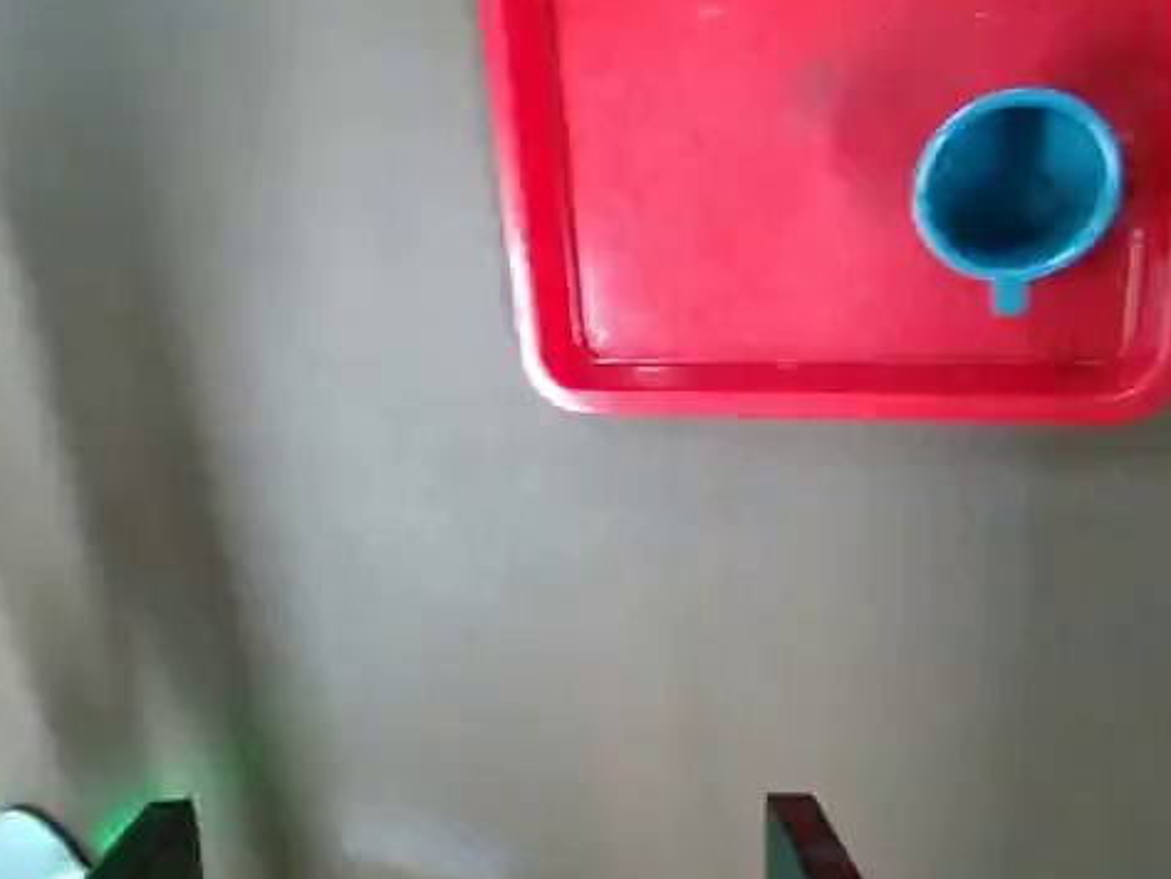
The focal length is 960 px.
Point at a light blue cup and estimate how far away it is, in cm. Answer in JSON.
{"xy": [1021, 174], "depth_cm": 43.7}
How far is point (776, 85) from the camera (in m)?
0.474
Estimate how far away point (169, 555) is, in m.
0.796
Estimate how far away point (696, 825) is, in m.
0.651
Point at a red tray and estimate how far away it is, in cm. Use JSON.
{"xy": [729, 55], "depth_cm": 47.9}
